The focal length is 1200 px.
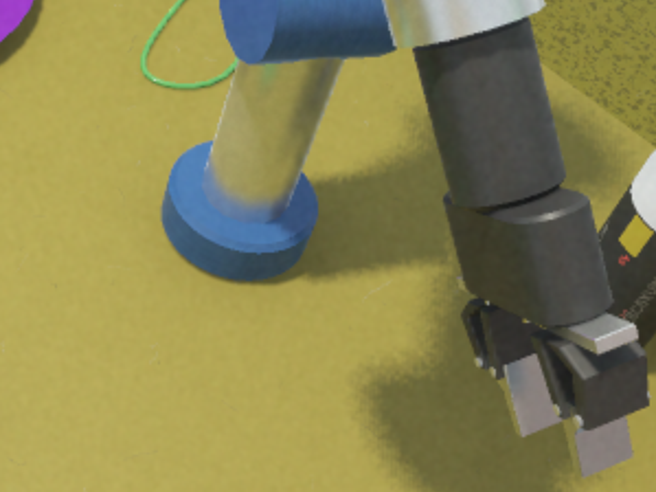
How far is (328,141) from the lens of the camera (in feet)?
2.822

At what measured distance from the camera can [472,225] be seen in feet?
1.550

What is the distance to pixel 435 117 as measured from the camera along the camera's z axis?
453mm

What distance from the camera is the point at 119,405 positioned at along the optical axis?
666 millimetres

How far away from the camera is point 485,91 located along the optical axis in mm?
436
